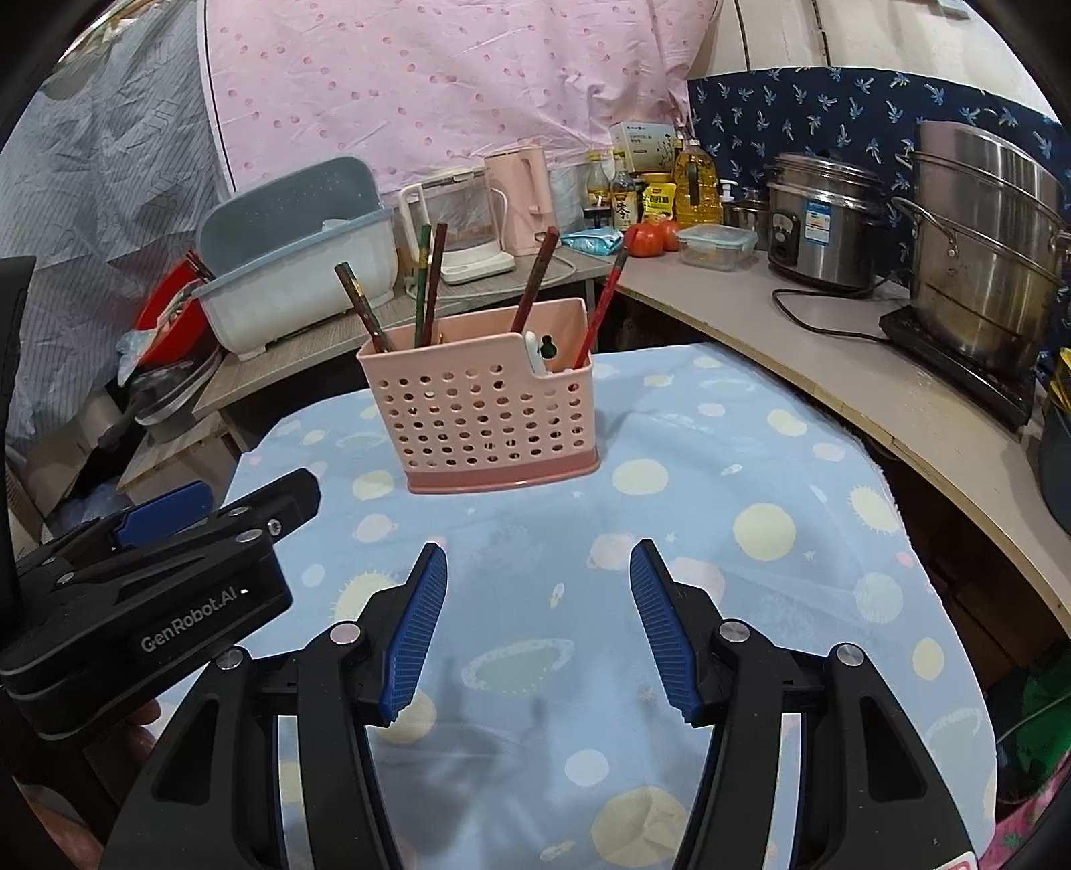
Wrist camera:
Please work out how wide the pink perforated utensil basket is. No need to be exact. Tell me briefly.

Approximately 18 cm.

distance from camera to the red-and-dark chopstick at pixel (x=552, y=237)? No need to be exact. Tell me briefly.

26 cm from the camera.

